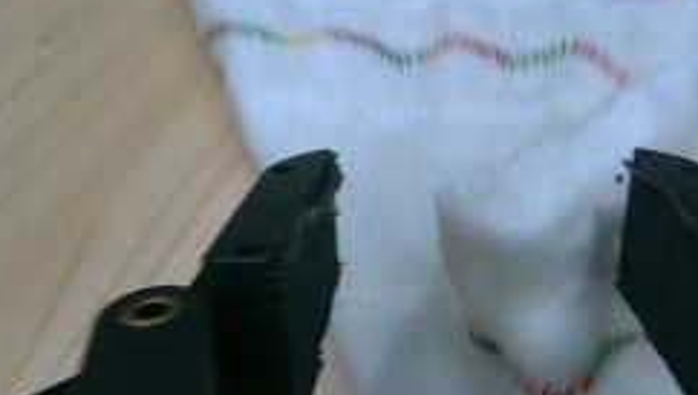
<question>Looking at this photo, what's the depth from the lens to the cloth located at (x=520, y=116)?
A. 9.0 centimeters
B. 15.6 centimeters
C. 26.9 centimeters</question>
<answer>B</answer>
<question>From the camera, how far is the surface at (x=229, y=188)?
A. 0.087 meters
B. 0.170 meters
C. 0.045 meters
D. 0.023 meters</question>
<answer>B</answer>
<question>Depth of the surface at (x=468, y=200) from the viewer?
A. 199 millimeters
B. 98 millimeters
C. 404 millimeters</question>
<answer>B</answer>
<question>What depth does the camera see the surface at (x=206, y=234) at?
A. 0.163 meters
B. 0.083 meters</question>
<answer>A</answer>
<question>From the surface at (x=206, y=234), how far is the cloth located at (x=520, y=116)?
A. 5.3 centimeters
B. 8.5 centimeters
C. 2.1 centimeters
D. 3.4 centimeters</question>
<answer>B</answer>
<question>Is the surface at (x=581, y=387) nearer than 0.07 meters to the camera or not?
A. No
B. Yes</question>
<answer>A</answer>
